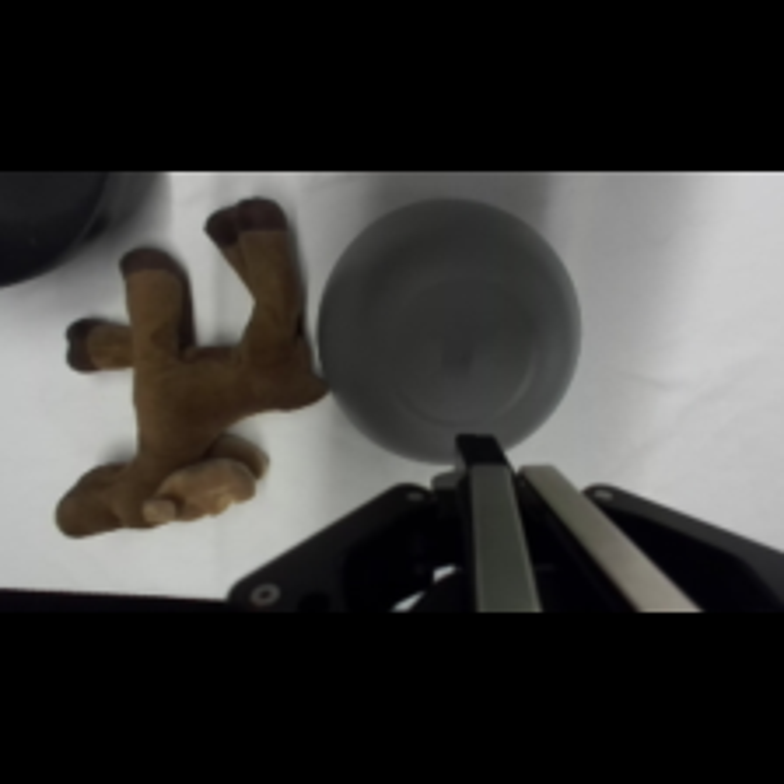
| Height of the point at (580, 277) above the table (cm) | 0 |
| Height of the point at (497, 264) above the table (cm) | 5 |
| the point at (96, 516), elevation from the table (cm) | 5 |
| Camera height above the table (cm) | 29 |
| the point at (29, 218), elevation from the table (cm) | 0 |
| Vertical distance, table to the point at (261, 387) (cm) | 4 |
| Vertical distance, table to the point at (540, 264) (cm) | 4 |
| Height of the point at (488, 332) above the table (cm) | 6 |
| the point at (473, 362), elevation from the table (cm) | 6 |
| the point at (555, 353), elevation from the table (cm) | 5 |
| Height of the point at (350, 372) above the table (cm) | 5 |
